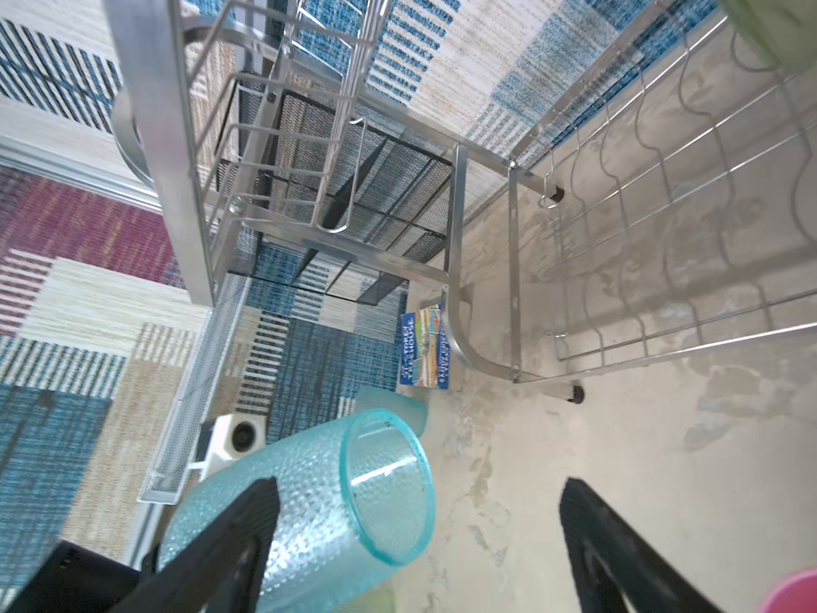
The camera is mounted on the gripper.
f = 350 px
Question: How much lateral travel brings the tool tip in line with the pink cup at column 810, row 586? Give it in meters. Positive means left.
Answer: -0.137

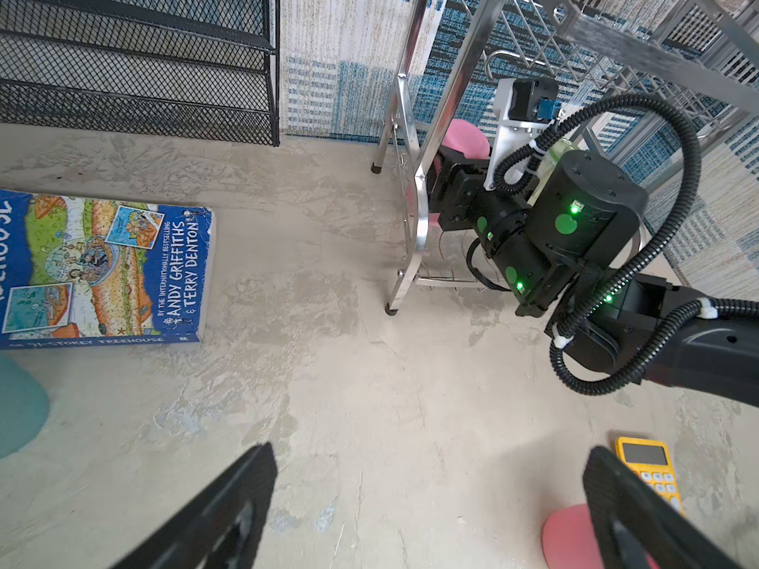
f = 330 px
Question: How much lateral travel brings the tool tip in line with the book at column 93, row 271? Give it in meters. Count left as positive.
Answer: 0.301

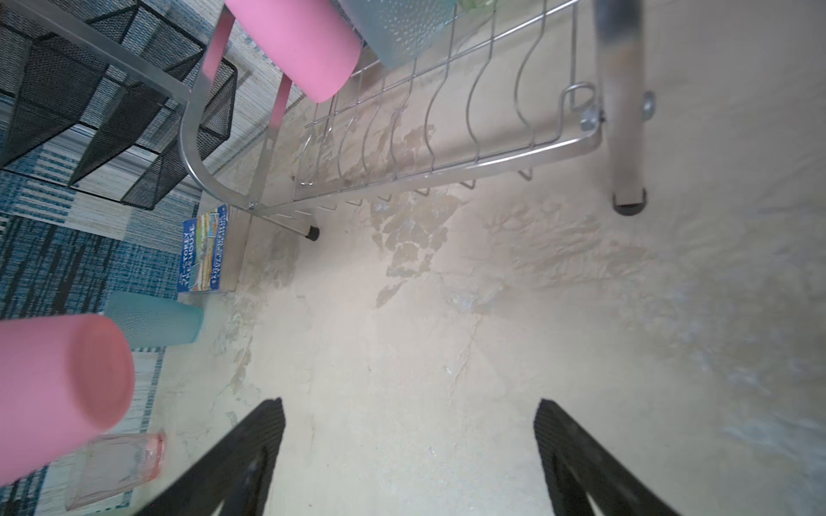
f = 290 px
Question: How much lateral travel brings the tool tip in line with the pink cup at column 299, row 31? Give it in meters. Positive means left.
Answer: 0.092

